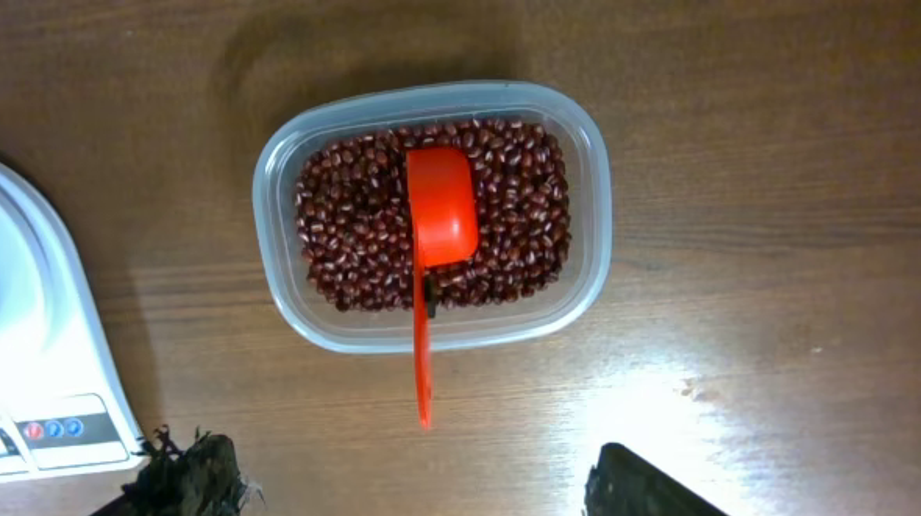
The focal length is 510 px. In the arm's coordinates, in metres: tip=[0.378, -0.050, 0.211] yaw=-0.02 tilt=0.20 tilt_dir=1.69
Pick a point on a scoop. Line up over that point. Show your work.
Scoop: pixel (440, 186)
Going straight down, the gripper lands at: (431, 277)
Error right in the image ~ 0.004 m
Error up in the image ~ 0.045 m
Image right, in the arm's axes = (cos(yaw), sin(yaw)) = (cos(-0.02), sin(-0.02)) = (1.000, -0.020)
Image up, in the arm's axes = (-sin(yaw), cos(yaw)) = (0.020, 1.000)
Move = error right * image right + error up * image up = 0.004 * (1.000, -0.020) + 0.045 * (0.020, 1.000) = (0.005, 0.045) m
Goal = tip + move = (0.378, -0.050) + (0.005, 0.045) = (0.383, -0.005) m
Distance to move = sqrt(0.005**2 + 0.045**2) = 0.045 m
Lined up before the move (within 0.02 m)? 0.045 >= 0.02, so no
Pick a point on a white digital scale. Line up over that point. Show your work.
White digital scale: pixel (30, 420)
Going straight down, the gripper lands at: (431, 277)
Error right in the image ~ -0.262 m
Error up in the image ~ -0.109 m
Image right, in the arm's axes = (cos(yaw), sin(yaw)) = (cos(-0.02), sin(-0.02)) = (1.000, -0.020)
Image up, in the arm's axes = (-sin(yaw), cos(yaw)) = (0.020, 1.000)
Move = error right * image right + error up * image up = -0.262 * (1.000, -0.020) + (-0.109) * (0.020, 1.000) = (-0.264, -0.104) m
Goal = tip + move = (0.378, -0.050) + (-0.264, -0.104) = (0.114, -0.154) m
Distance to move = sqrt((-0.264)**2 + (-0.104)**2) = 0.284 m
Lined up before the move (within 0.02 m)? 0.284 >= 0.02, so no
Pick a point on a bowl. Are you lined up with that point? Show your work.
Bowl: pixel (347, 332)
Going straight down, the gripper lands at: (431, 277)
Error right in the image ~ -0.041 m
Error up in the image ~ -0.028 m
Image right, in the arm's axes = (cos(yaw), sin(yaw)) = (cos(-0.02), sin(-0.02)) = (1.000, -0.020)
Image up, in the arm's axes = (-sin(yaw), cos(yaw)) = (0.020, 1.000)
Move = error right * image right + error up * image up = -0.041 * (1.000, -0.020) + (-0.028) * (0.020, 1.000) = (-0.042, -0.027) m
Goal = tip + move = (0.378, -0.050) + (-0.042, -0.027) = (0.336, -0.077) m
Distance to move = sqrt((-0.042)**2 + (-0.027)**2) = 0.050 m
Lined up (within 0.02 m)? 0.050 >= 0.02, so no
